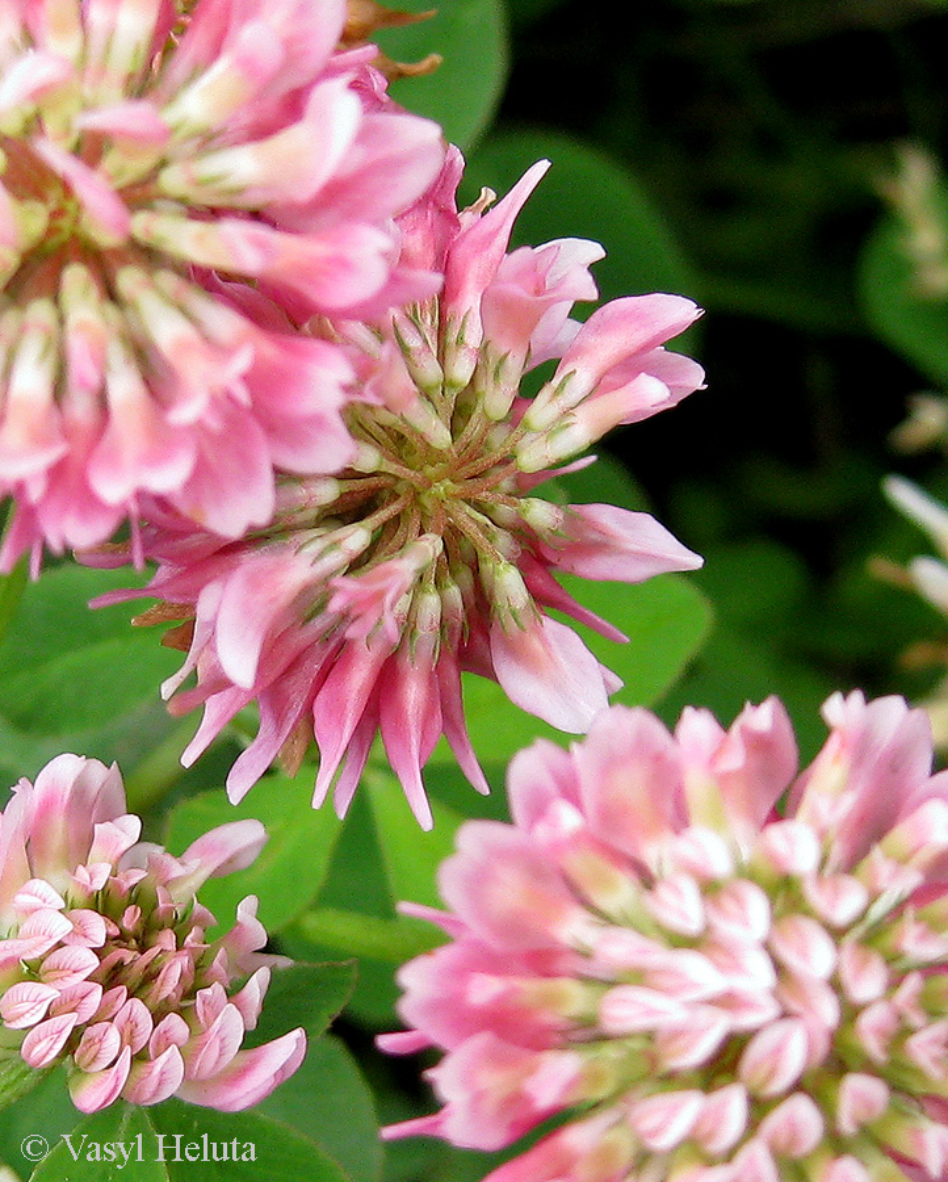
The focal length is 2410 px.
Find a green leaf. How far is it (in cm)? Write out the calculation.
Position in the image: (640, 662)
Endpoints: (432, 757), (703, 596)
Span in the image = sqrt((703 - 432)^2 + (757 - 596)^2) = 315 px
True span: about 1.1 cm
Depth = focal length * true span / span in the image = 2410 * 1.1 / 315 = 8.4 cm
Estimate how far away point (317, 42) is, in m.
0.064
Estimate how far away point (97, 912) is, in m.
0.072
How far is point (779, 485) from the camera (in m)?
0.128
